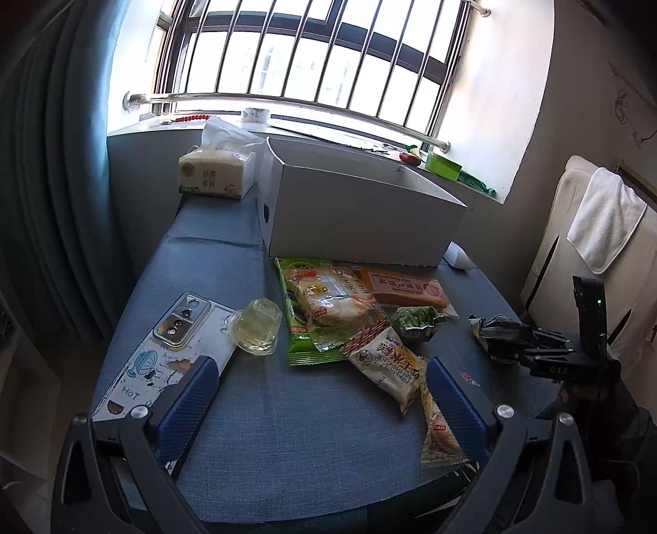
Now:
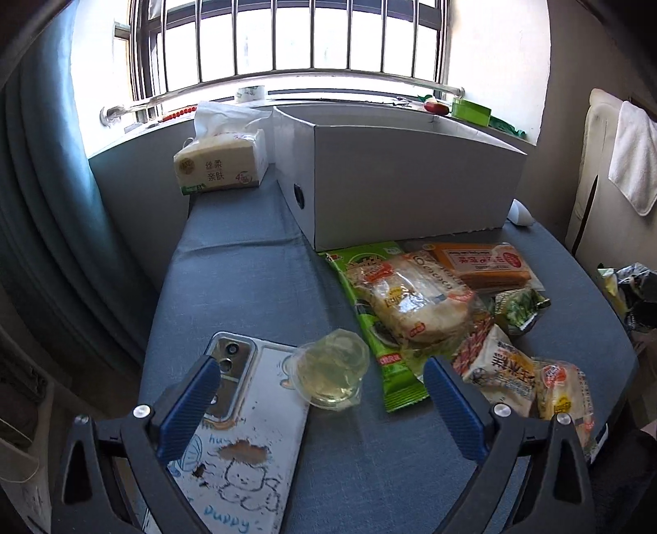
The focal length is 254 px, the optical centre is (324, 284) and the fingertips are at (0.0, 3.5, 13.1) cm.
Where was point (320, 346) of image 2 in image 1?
[249, 307]
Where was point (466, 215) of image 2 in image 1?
[401, 251]
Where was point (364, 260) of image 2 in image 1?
[301, 266]
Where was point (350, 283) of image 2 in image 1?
[284, 278]
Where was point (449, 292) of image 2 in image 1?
[353, 295]
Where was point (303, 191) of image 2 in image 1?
[269, 210]
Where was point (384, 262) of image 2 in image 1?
[312, 269]
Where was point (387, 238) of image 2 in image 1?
[327, 257]
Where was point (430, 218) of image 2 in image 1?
[365, 247]
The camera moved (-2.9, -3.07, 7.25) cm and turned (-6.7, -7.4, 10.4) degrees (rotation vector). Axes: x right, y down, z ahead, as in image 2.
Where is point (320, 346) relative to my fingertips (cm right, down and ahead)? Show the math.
In image 1: (249, 307)
Lens distortion: small
Without the rotation = (249, 307) rotated by (6.7, 7.4, -10.4) degrees = (286, 287)
Parallax in y = 287 − 346 = -59 px
Pixels from centre = 287 − 284 = 3 px
Depth = (focal length × move down − pixels from centre × move ahead) ÷ parallax = (254 × (-3.07) − 3 × 7.25) ÷ (-59) = (-779.78 − 21.75) ÷ (-59) = -801.53 ÷ (-59) = 13.6 cm
Right of the camera = (x − centre x) × depth ÷ focal length = (320 − 324) × 13.6 ÷ 254 = -0.2 cm
Down from the camera = (y − centre y) × depth ÷ focal length = (346 − 284) × 13.6 ÷ 254 = 3.3 cm
Offset = (right, down, depth) − fingertips = (-0.2, 3.3, 13.6) − (0.0, 3.5, 13.1) = (-0.2, -0.2, 0.5) cm
Between the fingers? maybe
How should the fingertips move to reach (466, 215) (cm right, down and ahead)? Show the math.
In image 1: (401, 251)
Lens distortion: too large to triangulate
Depth by eye ≈ 25.8 cm
Right of the camera ≈ 16.9 cm
Down from the camera ≈ -8.2 cm
Offset = (right, down, depth) − fingertips = (16.9, -8.2, 25.8) − (0.0, 3.5, 13.1) = (16.9, -11.7, 12.7) cm
Between the fingers? no
